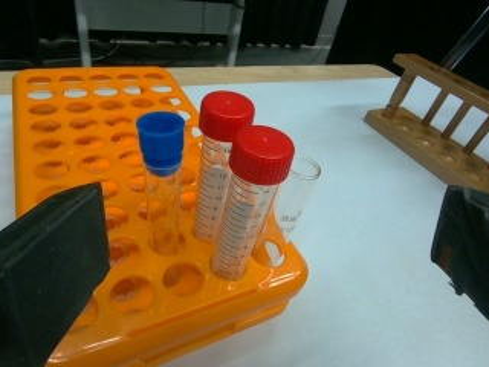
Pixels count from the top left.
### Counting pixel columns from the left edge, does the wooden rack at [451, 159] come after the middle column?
yes

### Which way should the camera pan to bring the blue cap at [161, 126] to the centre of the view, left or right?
left

